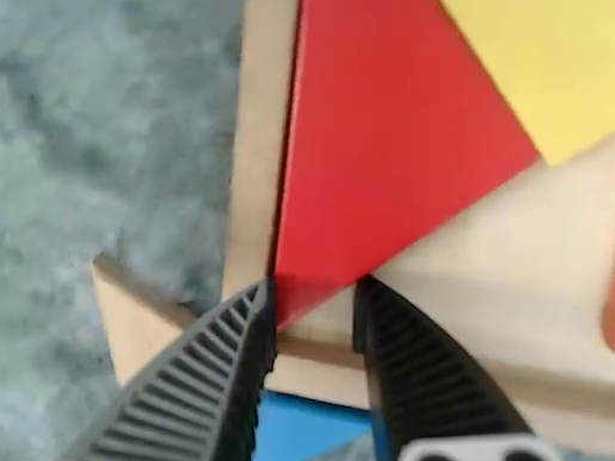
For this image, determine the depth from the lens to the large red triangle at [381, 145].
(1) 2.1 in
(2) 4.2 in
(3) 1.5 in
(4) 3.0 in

2

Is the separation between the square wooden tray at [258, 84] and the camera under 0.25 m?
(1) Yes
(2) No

1

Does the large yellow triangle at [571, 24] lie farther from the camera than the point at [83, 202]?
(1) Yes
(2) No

2

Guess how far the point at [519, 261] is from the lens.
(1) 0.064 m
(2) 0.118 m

2

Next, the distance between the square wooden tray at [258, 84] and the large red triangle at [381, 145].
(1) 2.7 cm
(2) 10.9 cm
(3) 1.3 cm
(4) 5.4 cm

1

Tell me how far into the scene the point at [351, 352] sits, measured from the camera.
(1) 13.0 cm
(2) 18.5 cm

1

